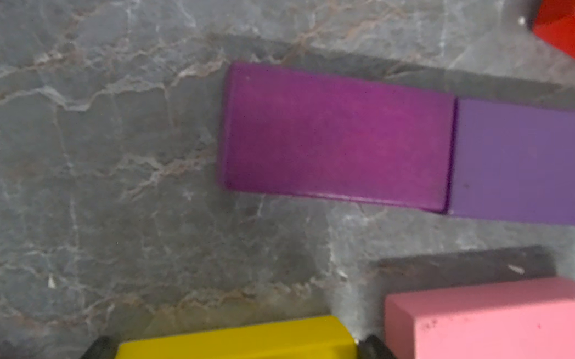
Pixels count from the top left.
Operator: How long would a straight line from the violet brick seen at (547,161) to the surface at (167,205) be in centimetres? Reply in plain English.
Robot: Around 10.2 cm.
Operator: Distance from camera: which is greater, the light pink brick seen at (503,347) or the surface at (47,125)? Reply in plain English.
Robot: The light pink brick seen at (503,347), by depth.
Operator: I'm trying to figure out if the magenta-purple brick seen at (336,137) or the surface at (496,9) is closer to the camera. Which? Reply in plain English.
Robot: That's the magenta-purple brick seen at (336,137).
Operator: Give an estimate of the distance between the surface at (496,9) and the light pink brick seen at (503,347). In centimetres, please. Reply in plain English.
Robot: I'd say 9.0 cm.
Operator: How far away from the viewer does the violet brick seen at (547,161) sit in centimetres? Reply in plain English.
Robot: That's 11.0 cm.
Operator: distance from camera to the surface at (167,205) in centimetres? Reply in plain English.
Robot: Approximately 9.6 cm.
